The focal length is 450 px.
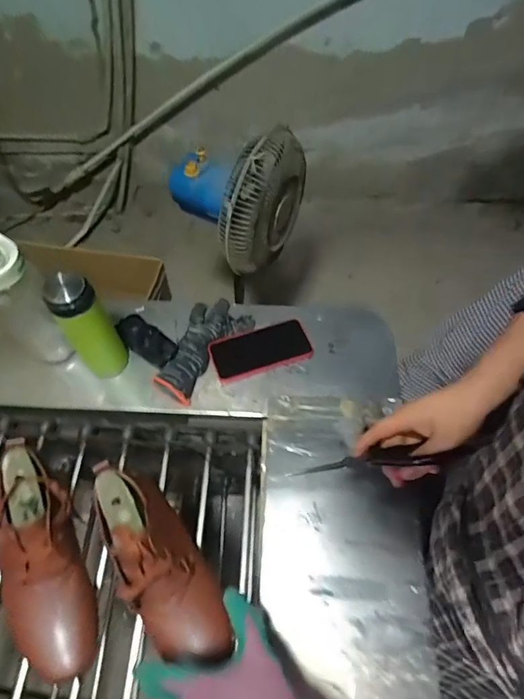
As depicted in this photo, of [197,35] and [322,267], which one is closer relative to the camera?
[197,35]

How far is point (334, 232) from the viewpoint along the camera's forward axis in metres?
1.862

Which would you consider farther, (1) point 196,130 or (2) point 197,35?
(1) point 196,130

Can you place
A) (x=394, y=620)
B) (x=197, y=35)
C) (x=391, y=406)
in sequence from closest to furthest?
(x=394, y=620), (x=391, y=406), (x=197, y=35)

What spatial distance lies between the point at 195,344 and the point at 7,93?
1.172 m

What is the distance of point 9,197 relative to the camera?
166.9 cm

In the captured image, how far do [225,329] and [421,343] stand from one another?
1.809m

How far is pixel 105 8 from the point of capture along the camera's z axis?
1.160m

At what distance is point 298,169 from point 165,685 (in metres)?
0.751

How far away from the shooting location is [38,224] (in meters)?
1.800

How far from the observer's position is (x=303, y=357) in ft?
2.410

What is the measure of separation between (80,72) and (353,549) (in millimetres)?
1432

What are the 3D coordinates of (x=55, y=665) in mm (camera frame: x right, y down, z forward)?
(-241, 368, 523)

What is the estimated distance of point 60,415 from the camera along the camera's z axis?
708mm

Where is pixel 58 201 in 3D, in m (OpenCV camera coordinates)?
(-0.781, -0.567, 1.724)

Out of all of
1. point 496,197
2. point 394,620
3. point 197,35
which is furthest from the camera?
point 496,197

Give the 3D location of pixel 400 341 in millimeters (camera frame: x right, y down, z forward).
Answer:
(712, -43, 2300)

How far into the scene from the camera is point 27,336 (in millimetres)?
706

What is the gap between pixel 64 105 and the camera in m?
1.371

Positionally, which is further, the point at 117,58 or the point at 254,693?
the point at 117,58

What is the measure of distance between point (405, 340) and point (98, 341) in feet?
6.271

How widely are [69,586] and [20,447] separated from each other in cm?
18.4

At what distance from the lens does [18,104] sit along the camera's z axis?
1.360 meters
